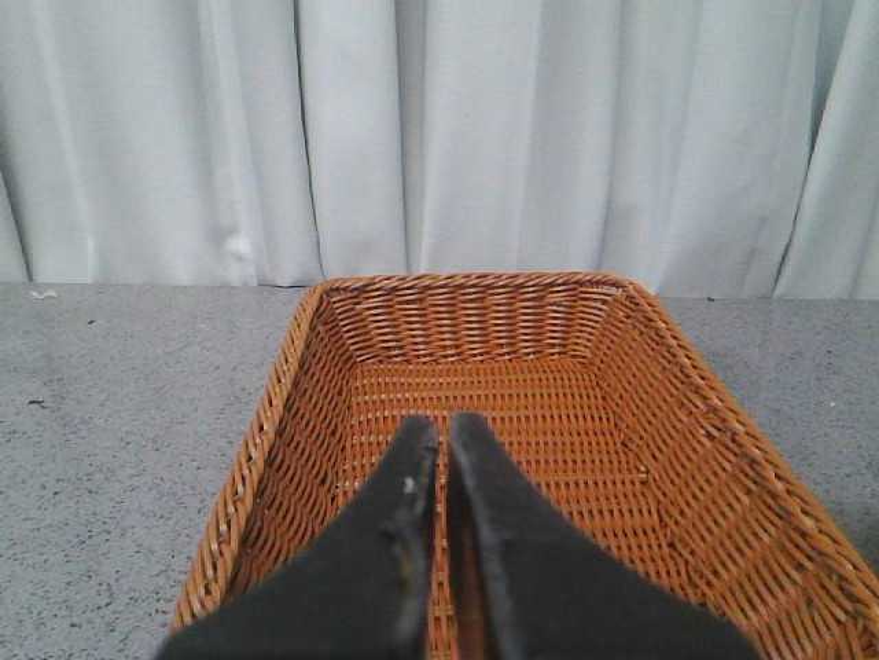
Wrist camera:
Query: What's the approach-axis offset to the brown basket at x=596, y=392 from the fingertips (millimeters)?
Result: 304 mm
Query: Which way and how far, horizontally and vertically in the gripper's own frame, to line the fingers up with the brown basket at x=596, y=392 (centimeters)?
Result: right: 11 cm, then down: 14 cm
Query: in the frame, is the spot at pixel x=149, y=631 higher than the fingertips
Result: no
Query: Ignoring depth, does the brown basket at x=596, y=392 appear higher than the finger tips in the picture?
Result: yes
